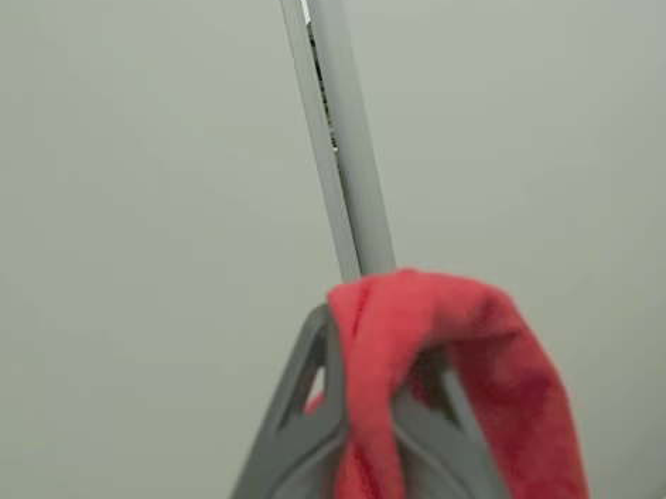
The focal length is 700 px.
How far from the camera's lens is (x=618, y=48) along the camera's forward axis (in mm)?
976

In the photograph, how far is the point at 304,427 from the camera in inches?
3.18

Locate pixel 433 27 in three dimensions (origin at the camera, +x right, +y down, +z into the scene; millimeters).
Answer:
(115, -252, 787)

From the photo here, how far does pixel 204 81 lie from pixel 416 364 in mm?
608

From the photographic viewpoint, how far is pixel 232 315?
0.668 metres

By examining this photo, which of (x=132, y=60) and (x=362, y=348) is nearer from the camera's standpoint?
(x=362, y=348)

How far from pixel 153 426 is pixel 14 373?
0.125 meters

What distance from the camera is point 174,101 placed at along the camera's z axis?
641 millimetres

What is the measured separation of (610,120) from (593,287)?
0.241 meters

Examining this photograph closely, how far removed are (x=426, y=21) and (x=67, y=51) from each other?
0.388m

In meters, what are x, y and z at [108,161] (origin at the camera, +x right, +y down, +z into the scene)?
(-0.190, -0.075, 0.608)

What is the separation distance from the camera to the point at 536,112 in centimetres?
88.3

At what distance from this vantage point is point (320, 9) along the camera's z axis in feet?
2.352

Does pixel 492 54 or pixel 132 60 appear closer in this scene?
pixel 132 60

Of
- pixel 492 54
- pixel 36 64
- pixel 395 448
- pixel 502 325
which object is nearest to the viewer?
pixel 395 448

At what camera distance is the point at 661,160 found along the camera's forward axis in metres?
1.045

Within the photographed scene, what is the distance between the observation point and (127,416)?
1.995ft

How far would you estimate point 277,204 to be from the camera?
701mm

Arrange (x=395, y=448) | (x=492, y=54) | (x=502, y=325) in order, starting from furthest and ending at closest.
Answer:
1. (x=492, y=54)
2. (x=502, y=325)
3. (x=395, y=448)

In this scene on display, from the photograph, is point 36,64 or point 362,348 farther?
point 36,64

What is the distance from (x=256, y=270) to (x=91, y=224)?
0.160 m

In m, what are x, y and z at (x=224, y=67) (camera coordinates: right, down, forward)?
(-0.101, -0.173, 0.670)

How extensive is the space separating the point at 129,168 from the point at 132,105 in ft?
0.183
